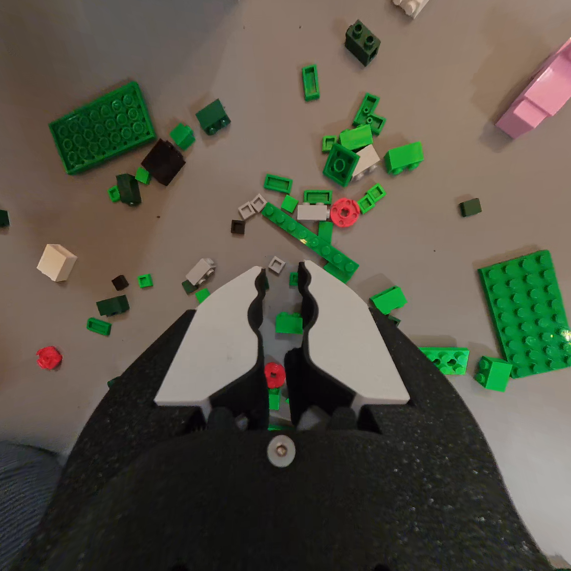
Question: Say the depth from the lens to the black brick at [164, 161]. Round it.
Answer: 0.14 m.

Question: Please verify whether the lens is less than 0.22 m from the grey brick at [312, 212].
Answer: Yes.

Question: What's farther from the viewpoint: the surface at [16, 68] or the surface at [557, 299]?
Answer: The surface at [16, 68].

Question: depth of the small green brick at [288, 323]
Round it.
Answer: 0.14 m.

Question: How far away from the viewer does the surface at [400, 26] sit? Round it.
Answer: 0.12 m.

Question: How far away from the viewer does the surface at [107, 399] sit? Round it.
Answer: 0.06 m.

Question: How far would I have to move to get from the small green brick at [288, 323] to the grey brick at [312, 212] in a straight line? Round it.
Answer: 0.07 m.

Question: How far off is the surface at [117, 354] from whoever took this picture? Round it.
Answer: 0.17 m.

